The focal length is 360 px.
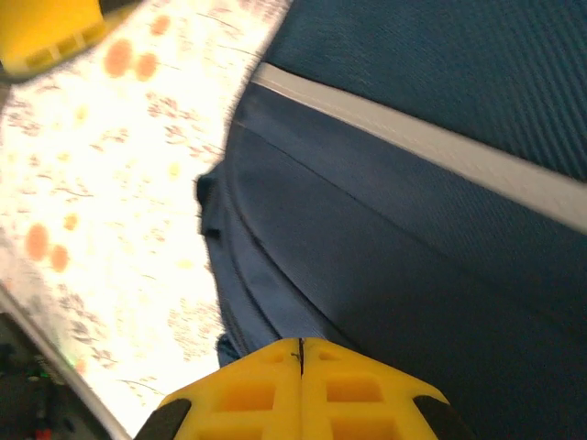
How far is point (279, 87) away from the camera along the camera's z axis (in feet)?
0.456

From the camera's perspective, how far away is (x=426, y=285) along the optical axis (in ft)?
0.312

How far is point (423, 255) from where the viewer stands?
0.096 meters

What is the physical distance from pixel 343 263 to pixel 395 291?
1.8 cm

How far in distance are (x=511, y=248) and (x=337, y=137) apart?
60mm

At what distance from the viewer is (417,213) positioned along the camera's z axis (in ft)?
0.323

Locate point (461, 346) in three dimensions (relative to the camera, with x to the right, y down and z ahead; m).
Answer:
(0.042, 0.032, 0.089)

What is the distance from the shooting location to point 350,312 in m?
0.107

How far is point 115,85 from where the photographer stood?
336 mm

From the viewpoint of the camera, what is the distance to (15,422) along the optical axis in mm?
303

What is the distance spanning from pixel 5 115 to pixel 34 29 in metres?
0.371

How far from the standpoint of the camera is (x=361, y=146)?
0.111m

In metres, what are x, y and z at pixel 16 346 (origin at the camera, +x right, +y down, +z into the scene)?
(-0.275, 0.124, 0.348)

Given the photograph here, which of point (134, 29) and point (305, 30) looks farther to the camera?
point (134, 29)

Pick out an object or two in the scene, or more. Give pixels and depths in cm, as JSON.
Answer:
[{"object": "navy fabric", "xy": [413, 275], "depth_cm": 9.7}]

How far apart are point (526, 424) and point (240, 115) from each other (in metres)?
0.137

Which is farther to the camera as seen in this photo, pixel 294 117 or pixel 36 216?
pixel 36 216
